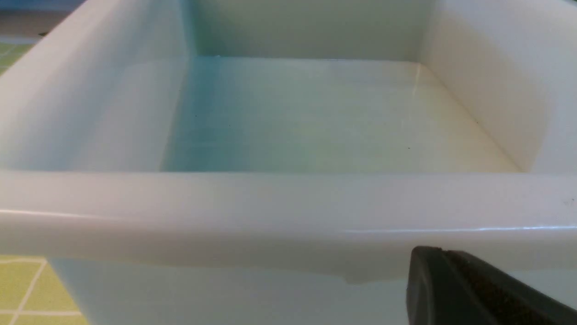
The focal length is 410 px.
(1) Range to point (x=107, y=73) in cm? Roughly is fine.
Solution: about 26 cm
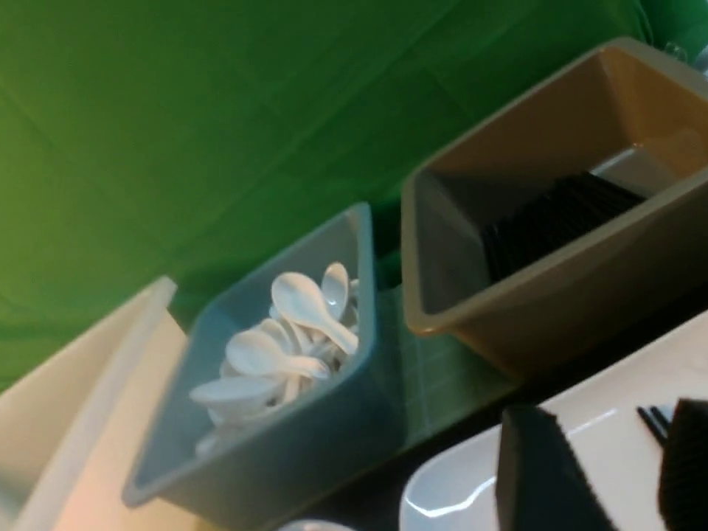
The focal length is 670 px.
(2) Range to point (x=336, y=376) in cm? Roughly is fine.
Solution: about 44 cm
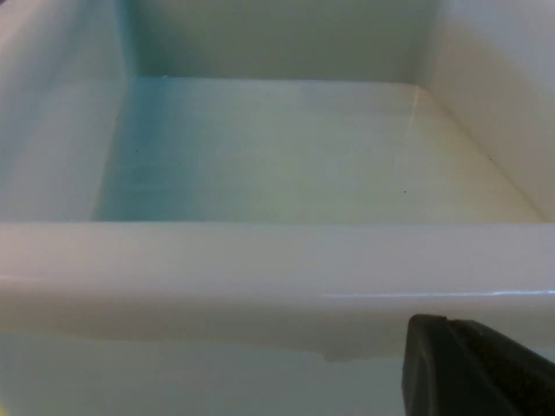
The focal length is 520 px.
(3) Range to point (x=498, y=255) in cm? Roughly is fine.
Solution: about 13 cm
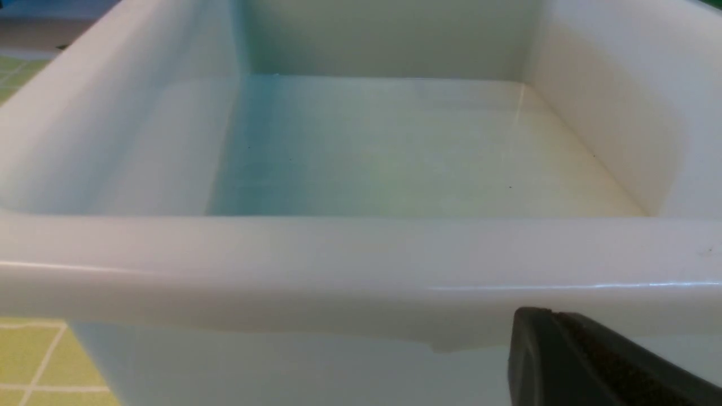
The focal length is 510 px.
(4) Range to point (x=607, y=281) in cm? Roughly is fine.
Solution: about 12 cm
